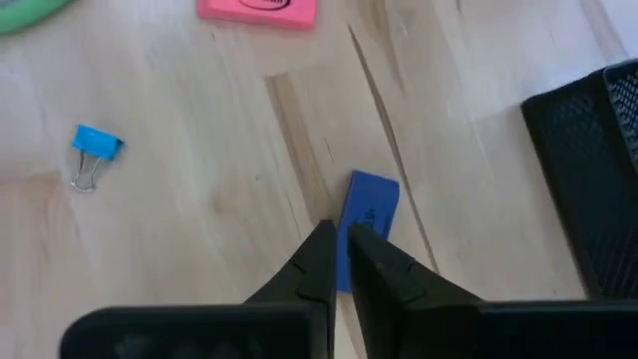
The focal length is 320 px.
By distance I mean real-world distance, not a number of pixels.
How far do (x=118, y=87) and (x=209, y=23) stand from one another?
0.155ft

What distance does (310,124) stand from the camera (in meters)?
0.141

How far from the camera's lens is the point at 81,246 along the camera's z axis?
5.01 inches

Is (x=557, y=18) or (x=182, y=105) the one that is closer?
(x=182, y=105)

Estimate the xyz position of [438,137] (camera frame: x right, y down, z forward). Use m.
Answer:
(0.055, -0.019, 0.146)

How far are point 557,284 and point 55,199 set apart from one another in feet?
0.714

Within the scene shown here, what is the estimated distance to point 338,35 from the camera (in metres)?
0.147

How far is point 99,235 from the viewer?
128 millimetres

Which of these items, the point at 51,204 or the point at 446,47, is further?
the point at 446,47

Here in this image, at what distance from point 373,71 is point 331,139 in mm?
37

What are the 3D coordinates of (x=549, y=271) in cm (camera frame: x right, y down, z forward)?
(10.6, 4.2, 14.5)

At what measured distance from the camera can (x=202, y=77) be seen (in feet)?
0.454

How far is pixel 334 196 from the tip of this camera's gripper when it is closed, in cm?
3.2

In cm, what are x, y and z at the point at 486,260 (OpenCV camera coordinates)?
(7.6, 3.7, 14.3)

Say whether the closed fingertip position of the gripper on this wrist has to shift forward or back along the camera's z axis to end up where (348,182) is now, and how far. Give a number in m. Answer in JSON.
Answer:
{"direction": "forward", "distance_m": 0.031}

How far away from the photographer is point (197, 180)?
134 mm

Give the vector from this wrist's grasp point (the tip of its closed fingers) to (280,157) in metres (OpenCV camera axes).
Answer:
(-0.026, -0.028, 0.029)

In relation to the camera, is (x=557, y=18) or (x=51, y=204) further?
(x=557, y=18)

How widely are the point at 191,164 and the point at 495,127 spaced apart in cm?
13.7

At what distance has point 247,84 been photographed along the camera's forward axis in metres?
0.140

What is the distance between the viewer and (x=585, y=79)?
0.137 meters

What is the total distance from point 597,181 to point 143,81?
0.660ft

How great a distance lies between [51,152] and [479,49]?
0.633 ft

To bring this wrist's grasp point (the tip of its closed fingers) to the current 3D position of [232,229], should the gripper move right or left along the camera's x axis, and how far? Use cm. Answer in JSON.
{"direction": "left", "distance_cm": 4.5}

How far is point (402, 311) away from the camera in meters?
0.061
